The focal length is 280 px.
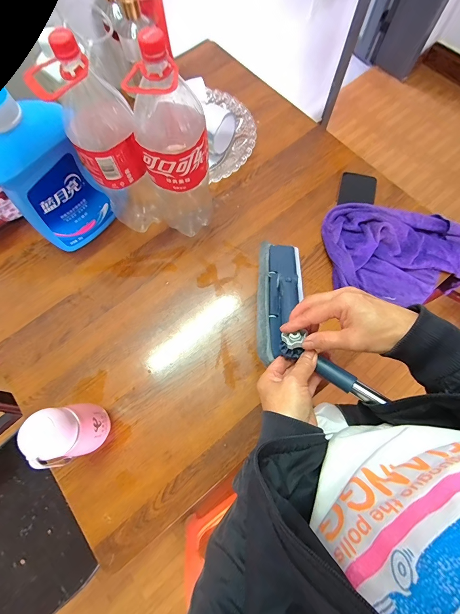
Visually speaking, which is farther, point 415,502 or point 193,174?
point 193,174

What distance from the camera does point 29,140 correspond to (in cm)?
41.5

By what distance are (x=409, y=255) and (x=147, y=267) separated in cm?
53.6

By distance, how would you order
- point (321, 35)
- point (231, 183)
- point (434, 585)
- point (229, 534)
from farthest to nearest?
point (321, 35) → point (231, 183) → point (229, 534) → point (434, 585)

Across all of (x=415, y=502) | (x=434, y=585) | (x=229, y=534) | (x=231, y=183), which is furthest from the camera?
(x=231, y=183)

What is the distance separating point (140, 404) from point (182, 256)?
0.307 metres

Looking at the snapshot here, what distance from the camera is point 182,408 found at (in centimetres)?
49.8

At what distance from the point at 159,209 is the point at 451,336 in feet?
1.896

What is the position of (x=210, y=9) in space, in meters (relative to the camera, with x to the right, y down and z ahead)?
(-0.095, -1.417, 1.360)

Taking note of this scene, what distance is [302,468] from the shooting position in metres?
0.251

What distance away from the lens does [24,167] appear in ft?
1.394

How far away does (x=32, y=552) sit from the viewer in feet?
2.232

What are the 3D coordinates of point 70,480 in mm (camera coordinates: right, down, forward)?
(-267, 291, 453)

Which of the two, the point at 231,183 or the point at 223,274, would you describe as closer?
the point at 223,274

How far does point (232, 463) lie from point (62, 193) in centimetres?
55.6

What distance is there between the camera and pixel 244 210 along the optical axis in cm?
64.2

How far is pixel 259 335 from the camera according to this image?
421 millimetres

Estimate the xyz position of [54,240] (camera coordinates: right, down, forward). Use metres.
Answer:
(-0.362, -0.135, 0.563)

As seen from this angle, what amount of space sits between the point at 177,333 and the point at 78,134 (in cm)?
35.4

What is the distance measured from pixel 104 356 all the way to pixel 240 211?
0.423 metres

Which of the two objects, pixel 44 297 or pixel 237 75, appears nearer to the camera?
pixel 44 297

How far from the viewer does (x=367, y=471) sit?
0.214m

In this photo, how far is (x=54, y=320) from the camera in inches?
21.85
